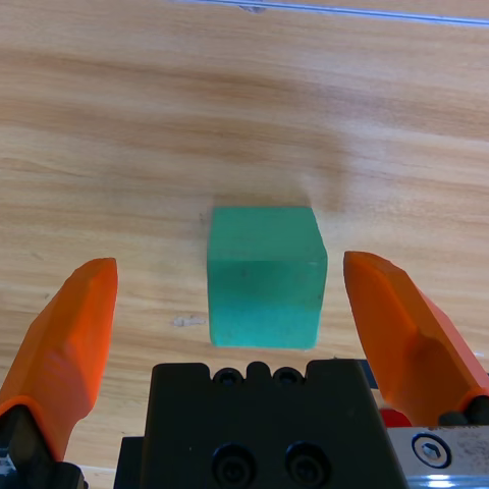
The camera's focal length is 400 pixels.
Looking at this photo, what's the depth of the small matte teal-green cube at (x=266, y=260)? No need to be exact.
0.13m.
Tell me how wide the small matte teal-green cube at (x=266, y=260) is. No need to be exact.
0.04m.
longest dimension the small matte teal-green cube at (x=266, y=260)
No need to be exact.
0.05m.
